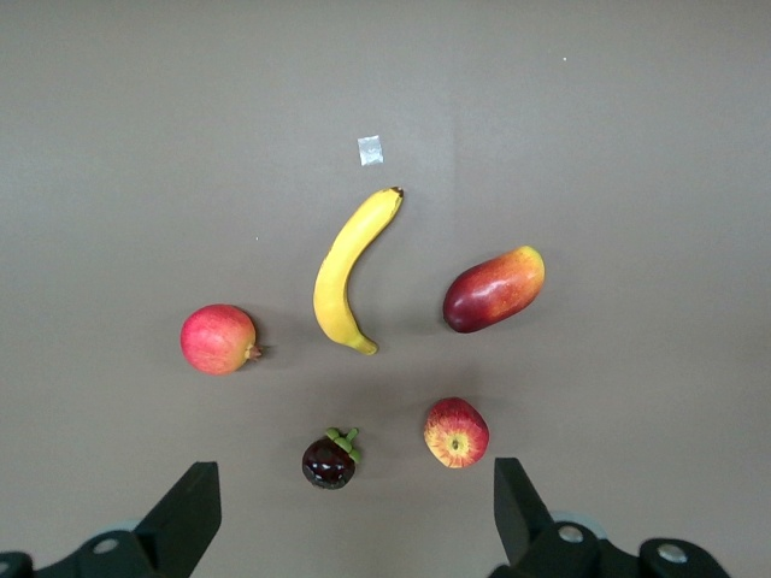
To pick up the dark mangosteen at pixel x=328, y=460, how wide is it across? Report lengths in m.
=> Close to 0.065 metres.
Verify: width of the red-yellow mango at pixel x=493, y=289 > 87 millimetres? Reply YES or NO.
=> NO
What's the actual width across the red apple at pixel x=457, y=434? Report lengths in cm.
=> Something like 7.4 centimetres.
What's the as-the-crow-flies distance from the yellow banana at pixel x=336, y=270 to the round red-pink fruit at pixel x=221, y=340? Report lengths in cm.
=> 14.3 centimetres or so.
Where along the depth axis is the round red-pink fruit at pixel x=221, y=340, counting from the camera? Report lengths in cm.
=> The camera is 49.5 centimetres from the round red-pink fruit at pixel x=221, y=340.
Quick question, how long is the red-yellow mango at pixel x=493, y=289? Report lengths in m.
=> It measures roughly 0.116 metres.
